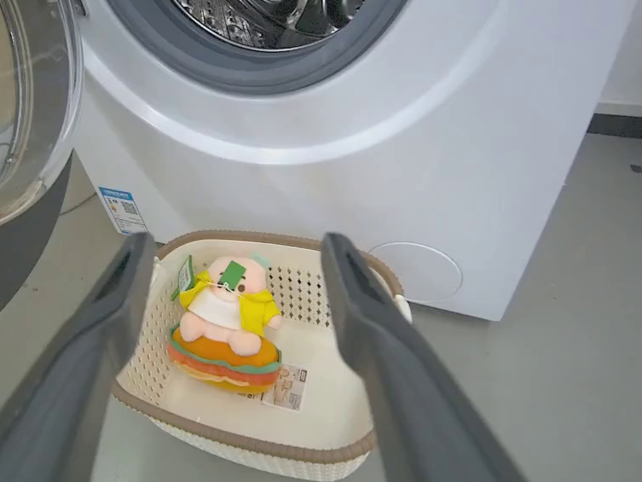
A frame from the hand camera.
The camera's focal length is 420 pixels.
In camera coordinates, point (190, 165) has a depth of 0.522 m.
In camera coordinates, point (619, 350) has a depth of 0.586 m.
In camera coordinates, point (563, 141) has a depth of 0.388 m.
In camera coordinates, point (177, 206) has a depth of 0.591 m.
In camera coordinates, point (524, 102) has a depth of 0.371 m.
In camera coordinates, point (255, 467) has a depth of 0.460 m.
